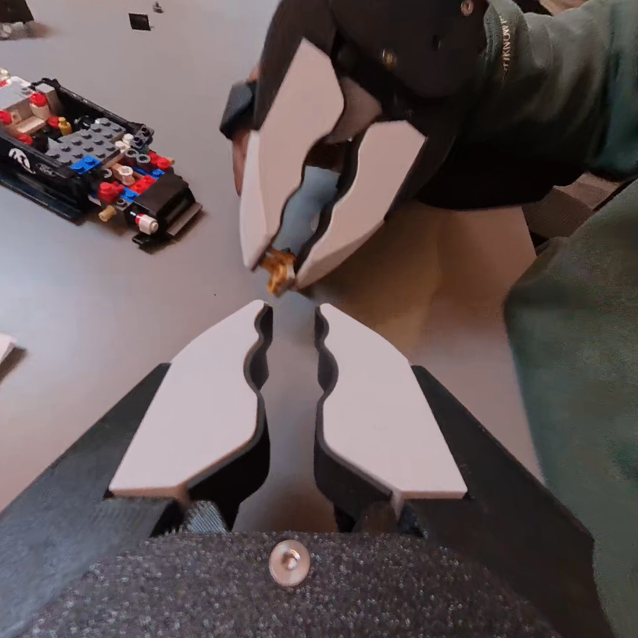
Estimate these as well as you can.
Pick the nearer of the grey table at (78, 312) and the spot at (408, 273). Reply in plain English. Of the two, the grey table at (78, 312) and the spot at (408, 273), the one nearest the camera is the grey table at (78, 312).
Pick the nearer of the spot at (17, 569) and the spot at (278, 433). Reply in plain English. Of the two, the spot at (17, 569) and the spot at (278, 433), the one nearest the camera is the spot at (17, 569).
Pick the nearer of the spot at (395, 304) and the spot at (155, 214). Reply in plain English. Of the two, the spot at (395, 304) and the spot at (155, 214), the one nearest the camera is the spot at (155, 214).
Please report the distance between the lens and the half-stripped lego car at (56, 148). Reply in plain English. In camera coordinates, the half-stripped lego car at (56, 148) has a depth of 0.180m.
